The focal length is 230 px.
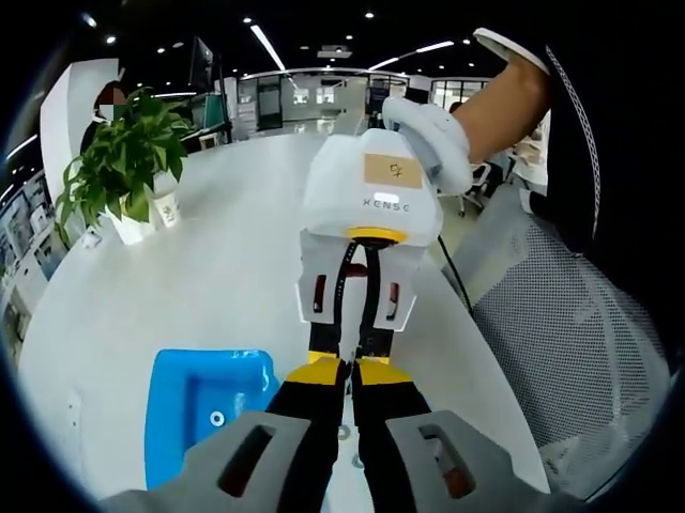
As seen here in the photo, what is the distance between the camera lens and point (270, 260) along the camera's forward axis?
1.095 feet

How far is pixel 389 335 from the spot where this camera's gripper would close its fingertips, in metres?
0.045

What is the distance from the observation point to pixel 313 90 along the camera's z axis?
432.2 cm

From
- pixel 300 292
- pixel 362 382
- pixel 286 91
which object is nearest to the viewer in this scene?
pixel 362 382

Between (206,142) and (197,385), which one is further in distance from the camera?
(206,142)

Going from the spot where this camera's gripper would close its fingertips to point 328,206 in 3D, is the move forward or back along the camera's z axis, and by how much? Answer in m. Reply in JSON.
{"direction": "back", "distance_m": 0.025}

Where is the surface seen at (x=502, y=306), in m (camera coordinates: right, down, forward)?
(0.211, 0.065, 0.248)

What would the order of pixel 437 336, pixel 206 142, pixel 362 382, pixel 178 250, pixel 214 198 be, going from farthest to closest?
pixel 206 142 → pixel 214 198 → pixel 178 250 → pixel 437 336 → pixel 362 382

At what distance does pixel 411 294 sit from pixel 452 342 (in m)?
0.128

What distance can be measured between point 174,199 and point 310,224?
19.66 inches

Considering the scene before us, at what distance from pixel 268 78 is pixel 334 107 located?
1866 millimetres

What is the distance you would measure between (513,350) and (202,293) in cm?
42.6

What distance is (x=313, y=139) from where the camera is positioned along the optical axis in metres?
1.156

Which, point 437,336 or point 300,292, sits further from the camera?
point 437,336

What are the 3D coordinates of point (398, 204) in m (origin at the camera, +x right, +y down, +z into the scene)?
(0.021, -0.021, 0.086)

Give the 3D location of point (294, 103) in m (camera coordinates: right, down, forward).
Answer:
(-1.250, -3.768, 4.457)

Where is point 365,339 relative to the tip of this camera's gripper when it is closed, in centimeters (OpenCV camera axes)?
(1.0, -0.2, 3.5)

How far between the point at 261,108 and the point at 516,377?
19.934 ft

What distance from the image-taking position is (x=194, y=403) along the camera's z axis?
15.4 centimetres

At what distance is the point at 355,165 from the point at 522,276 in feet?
0.887

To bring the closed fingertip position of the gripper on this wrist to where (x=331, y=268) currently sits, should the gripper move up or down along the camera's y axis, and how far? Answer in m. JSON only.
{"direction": "up", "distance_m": 0.051}

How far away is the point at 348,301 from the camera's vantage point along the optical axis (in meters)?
0.276

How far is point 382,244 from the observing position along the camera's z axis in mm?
107

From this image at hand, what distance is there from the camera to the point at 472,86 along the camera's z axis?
365.0 cm

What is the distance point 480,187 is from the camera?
82.25 inches

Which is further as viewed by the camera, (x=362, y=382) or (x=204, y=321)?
(x=204, y=321)

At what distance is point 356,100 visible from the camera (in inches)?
179.60
